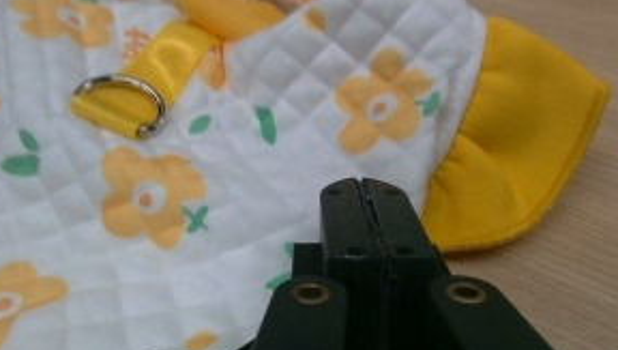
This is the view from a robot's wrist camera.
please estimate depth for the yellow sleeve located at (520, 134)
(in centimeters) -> 12.4 cm
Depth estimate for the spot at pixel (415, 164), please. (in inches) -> 4.2 in
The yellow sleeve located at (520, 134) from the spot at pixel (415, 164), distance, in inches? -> 1.5 in
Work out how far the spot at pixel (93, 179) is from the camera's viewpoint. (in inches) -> 4.5 in
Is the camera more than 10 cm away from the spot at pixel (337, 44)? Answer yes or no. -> yes
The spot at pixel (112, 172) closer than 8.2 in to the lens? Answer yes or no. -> yes
